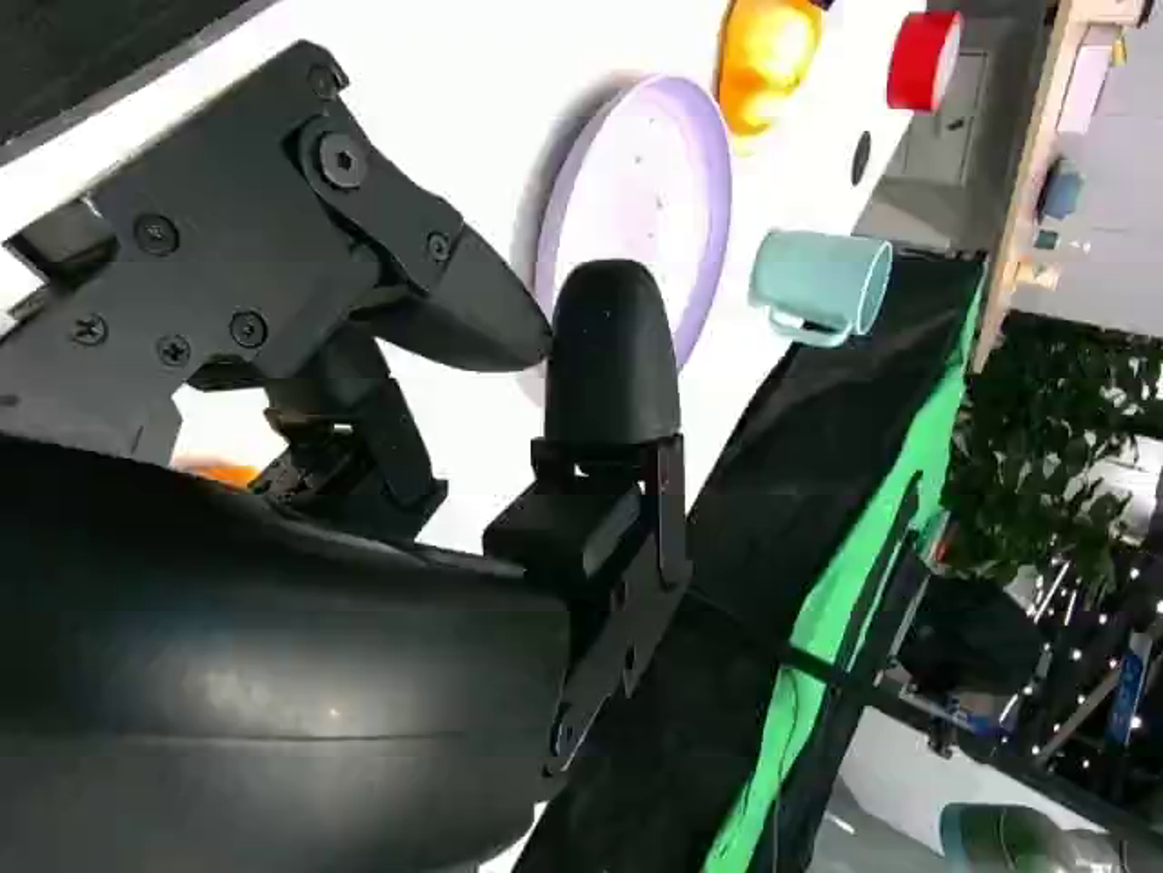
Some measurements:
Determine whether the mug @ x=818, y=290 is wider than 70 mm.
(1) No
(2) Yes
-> 2
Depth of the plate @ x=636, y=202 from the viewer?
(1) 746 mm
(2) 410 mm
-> 2
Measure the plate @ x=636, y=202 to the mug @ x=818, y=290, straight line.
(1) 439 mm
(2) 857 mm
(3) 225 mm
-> 3
